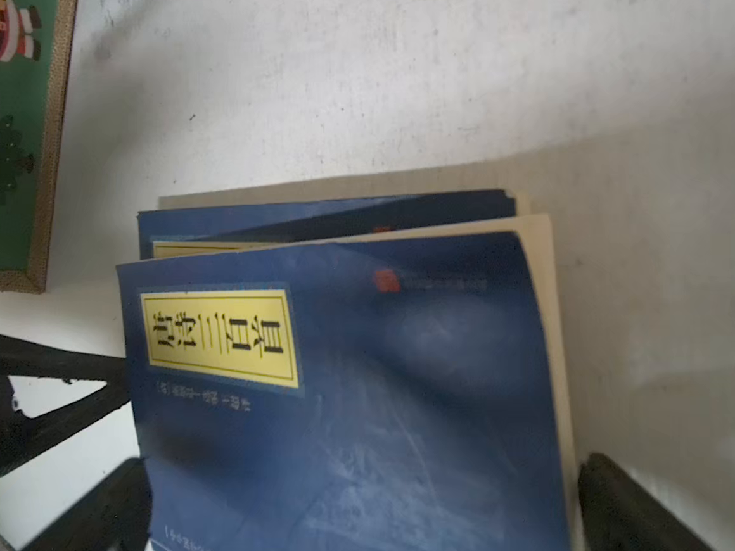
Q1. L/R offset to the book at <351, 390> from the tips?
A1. 0.2cm left

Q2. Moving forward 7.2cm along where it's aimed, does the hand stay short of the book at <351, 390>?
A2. no

